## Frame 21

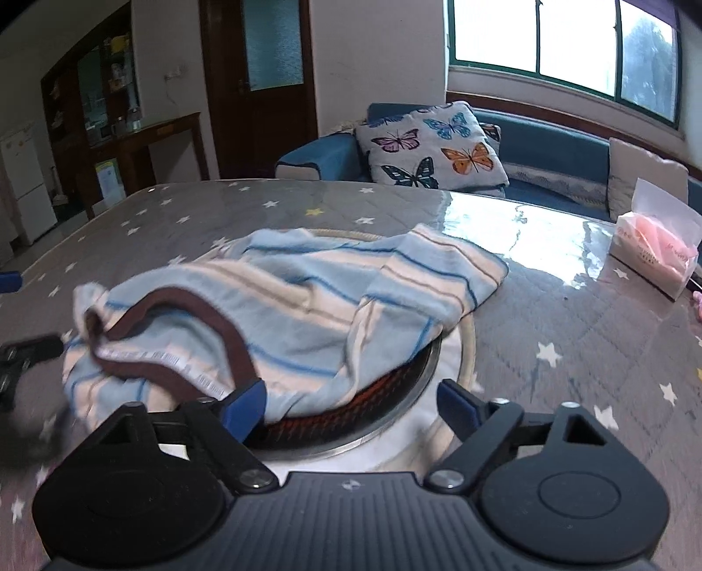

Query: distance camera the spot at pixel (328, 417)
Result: 7.4 inches
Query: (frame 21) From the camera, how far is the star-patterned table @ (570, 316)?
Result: 9.6 inches
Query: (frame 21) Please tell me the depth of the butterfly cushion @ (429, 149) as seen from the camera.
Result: 51.3 inches
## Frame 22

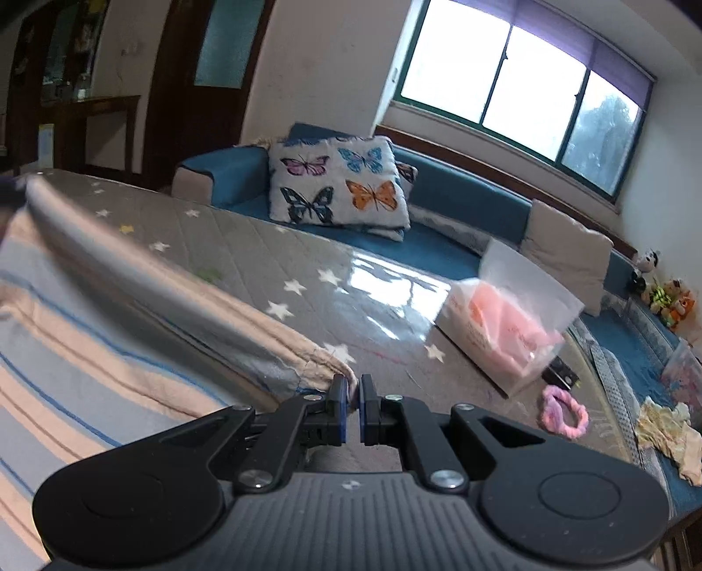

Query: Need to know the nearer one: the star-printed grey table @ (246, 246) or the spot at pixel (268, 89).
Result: The star-printed grey table @ (246, 246)
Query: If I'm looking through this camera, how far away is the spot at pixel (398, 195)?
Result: 55.7 inches
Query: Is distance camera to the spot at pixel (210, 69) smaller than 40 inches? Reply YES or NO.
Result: NO
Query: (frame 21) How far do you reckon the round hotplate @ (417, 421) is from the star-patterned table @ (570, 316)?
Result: 7.1 inches
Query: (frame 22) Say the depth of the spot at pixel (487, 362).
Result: 11.7 inches
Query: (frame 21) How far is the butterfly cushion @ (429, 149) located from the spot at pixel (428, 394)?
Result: 53.9 inches
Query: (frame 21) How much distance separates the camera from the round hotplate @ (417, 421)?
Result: 7.1 inches
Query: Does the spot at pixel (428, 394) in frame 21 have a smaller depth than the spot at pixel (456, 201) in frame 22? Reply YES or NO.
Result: YES
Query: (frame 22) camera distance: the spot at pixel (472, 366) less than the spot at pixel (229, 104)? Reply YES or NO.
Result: YES
